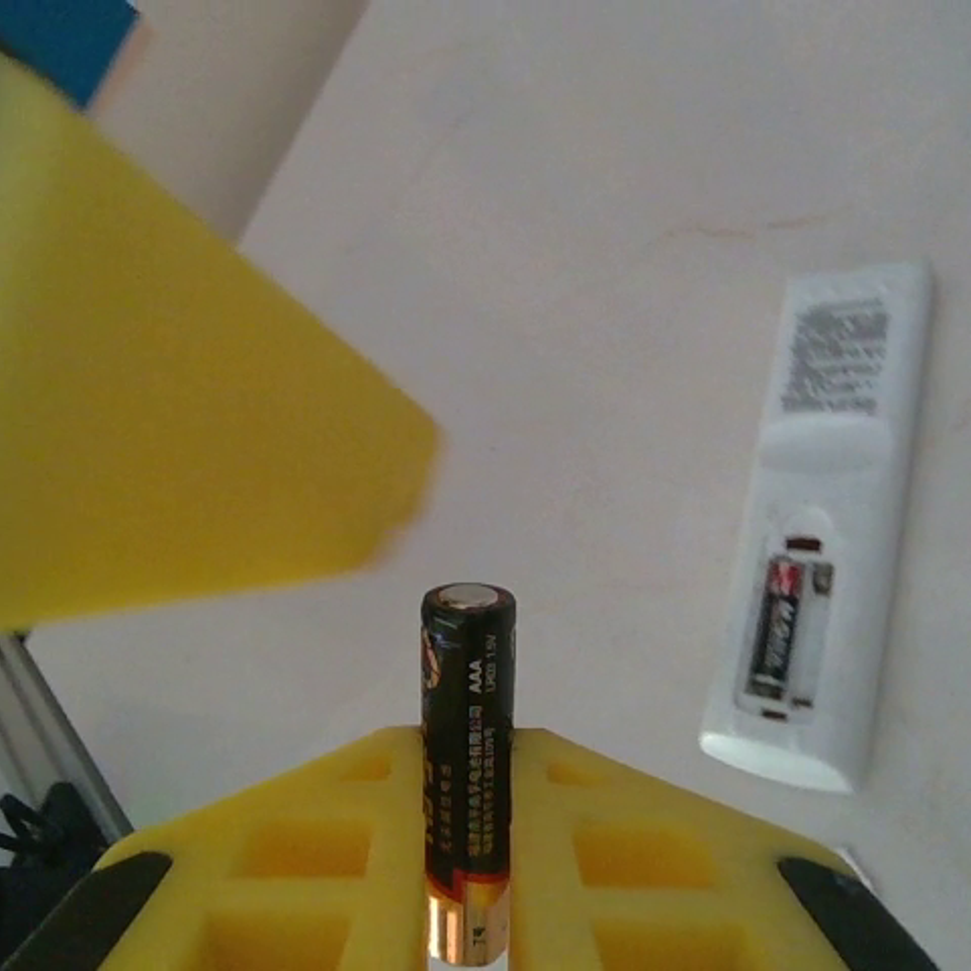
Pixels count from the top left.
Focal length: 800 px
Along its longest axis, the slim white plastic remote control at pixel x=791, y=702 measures 0.179 metres.
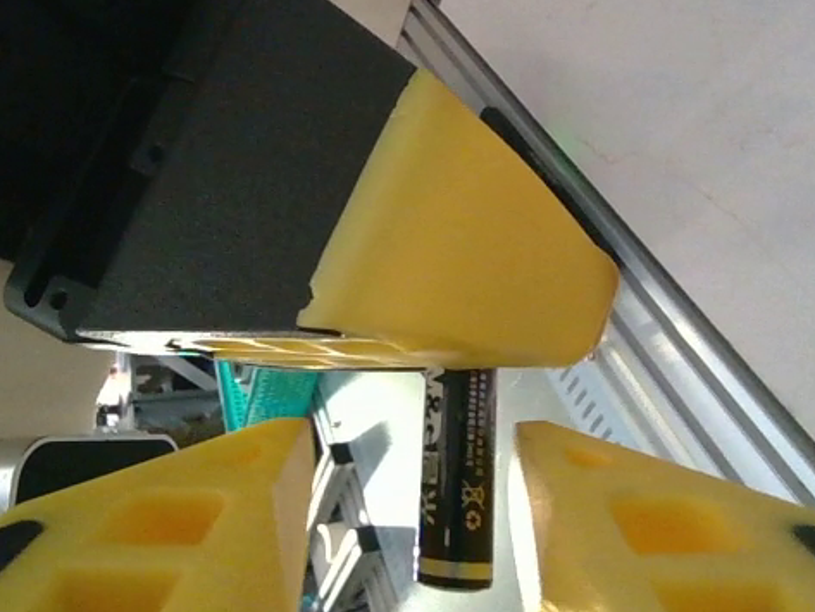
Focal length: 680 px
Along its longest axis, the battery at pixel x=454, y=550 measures 0.027 metres.
